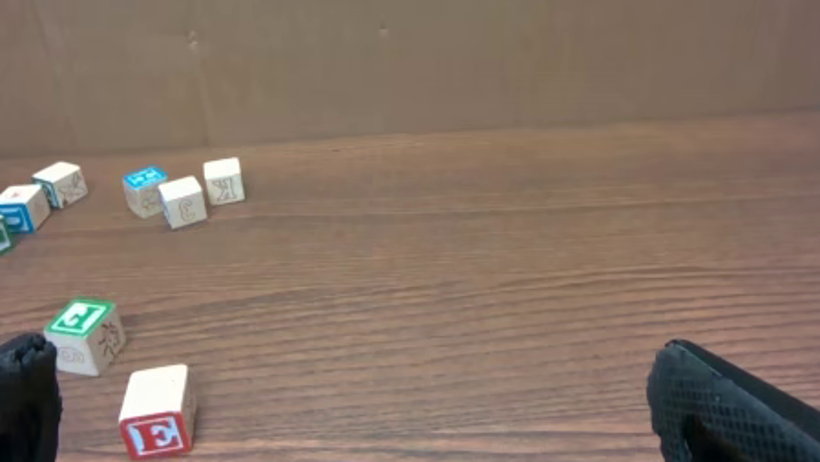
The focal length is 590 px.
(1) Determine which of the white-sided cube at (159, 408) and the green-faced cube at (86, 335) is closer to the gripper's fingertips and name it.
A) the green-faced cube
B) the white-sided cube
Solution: B)
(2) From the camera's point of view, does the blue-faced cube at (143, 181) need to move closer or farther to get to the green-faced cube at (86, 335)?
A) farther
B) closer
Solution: B)
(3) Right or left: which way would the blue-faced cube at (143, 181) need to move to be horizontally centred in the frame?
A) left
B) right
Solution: B)
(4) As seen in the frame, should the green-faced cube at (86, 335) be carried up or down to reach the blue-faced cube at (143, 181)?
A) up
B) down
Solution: A)
